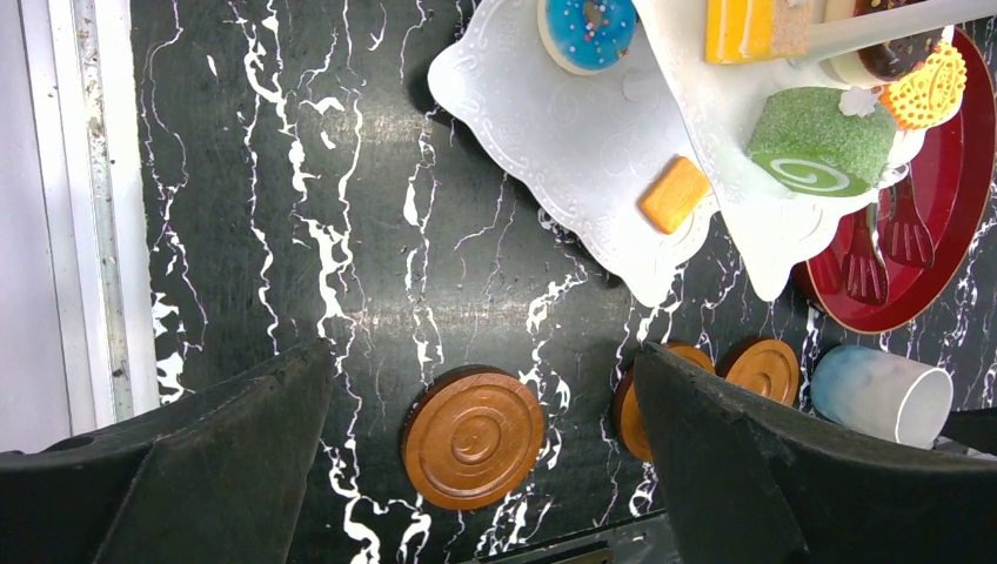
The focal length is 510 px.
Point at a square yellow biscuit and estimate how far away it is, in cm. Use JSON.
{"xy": [676, 193], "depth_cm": 39.6}
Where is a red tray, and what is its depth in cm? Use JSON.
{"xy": [954, 163], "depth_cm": 55.8}
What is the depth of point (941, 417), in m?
0.502
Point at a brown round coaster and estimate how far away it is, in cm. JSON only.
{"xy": [472, 440], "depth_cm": 37.9}
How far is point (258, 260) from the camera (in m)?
0.301
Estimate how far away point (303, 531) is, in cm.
34.8
